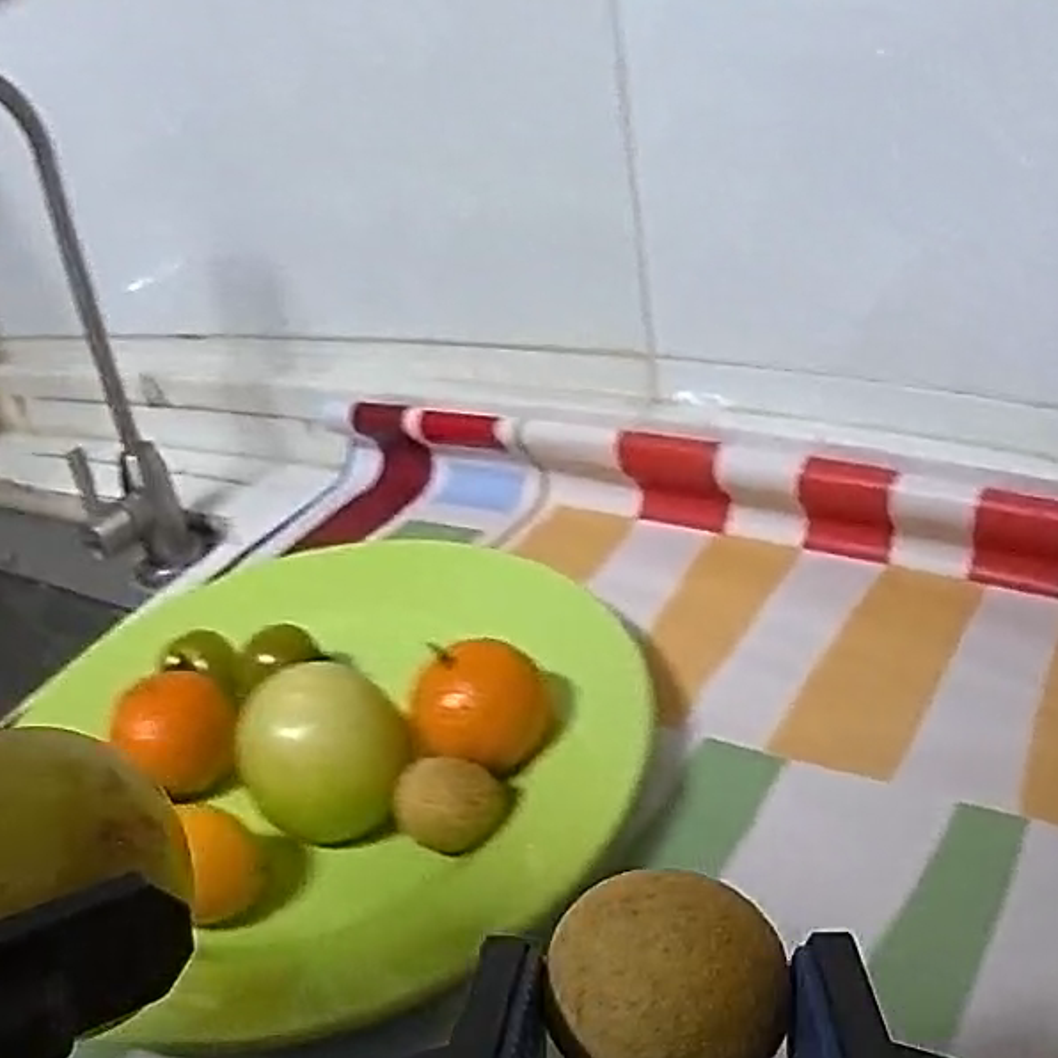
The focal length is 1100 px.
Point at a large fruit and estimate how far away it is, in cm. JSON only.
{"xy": [318, 742], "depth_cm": 28.3}
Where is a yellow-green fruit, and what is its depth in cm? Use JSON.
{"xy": [23, 815], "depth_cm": 13.2}
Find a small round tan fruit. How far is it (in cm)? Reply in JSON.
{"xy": [448, 799], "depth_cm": 28.2}
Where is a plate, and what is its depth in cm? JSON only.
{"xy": [378, 927], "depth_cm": 26.9}
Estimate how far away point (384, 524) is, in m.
0.461
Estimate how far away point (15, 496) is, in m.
0.572
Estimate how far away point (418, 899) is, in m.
0.277
